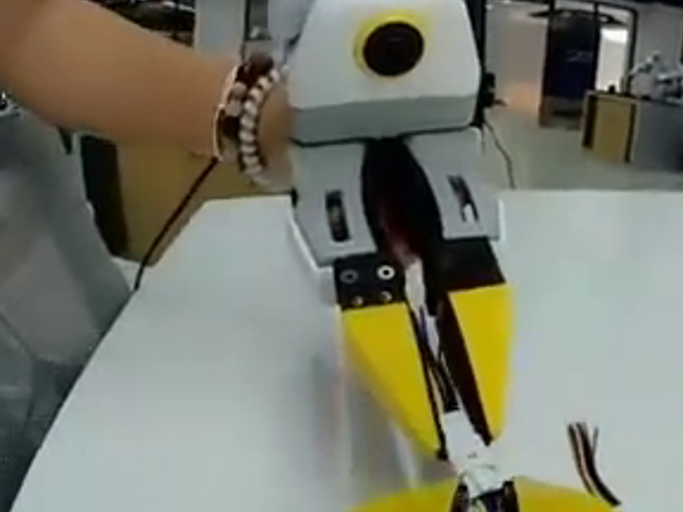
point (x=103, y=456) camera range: 23 cm.
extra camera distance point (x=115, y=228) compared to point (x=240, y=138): 178 cm.
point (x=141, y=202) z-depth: 199 cm.
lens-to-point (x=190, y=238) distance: 53 cm.
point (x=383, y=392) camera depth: 14 cm.
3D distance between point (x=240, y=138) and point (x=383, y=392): 17 cm.
